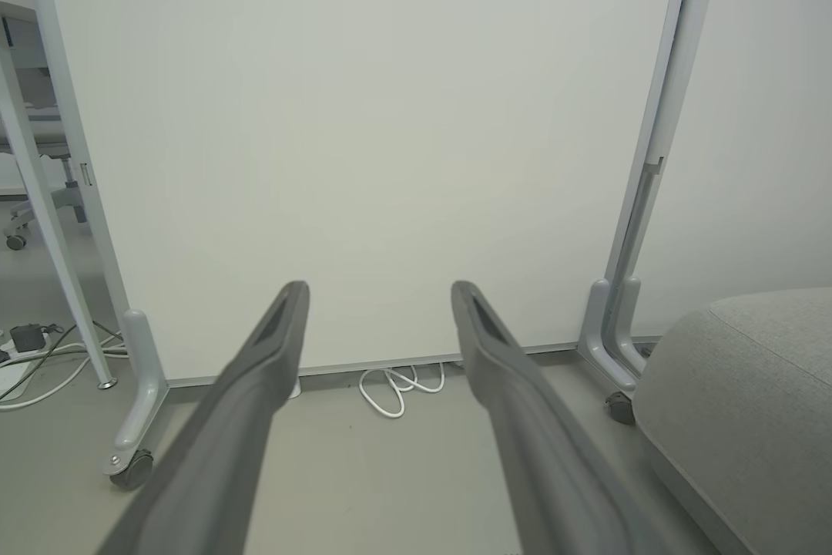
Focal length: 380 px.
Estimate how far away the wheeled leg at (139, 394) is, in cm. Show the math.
True span ≈ 28.4 cm
Edge pixels: (127, 489), (149, 324)
Span in the image = √((149 − 127)² + (489 − 324)²) = 166 px
Distance = focal length × true span ÷ span in the image = 380 × 28.4 ÷ 166 = 65.0 cm
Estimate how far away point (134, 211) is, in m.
0.624
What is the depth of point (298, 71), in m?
0.580
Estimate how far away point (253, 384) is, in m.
0.072
